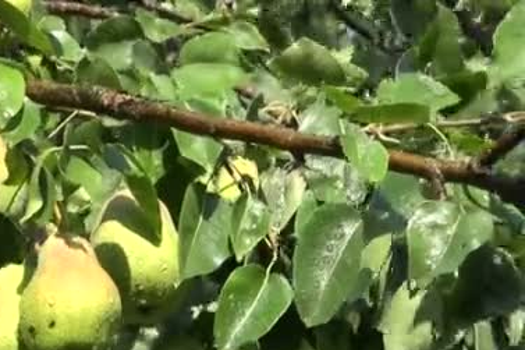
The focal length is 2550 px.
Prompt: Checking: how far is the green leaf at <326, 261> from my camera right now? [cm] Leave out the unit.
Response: 147.7

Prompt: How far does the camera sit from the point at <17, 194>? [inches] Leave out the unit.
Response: 61.6

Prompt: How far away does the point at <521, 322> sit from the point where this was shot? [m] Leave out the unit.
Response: 1.545

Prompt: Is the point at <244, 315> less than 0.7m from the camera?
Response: No

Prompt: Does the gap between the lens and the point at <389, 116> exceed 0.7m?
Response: Yes

